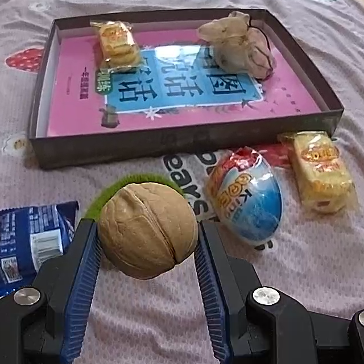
The walnut near 148,230 has a width of 3 cm.
The beige pouch near 236,47 is at a depth of 38 cm.
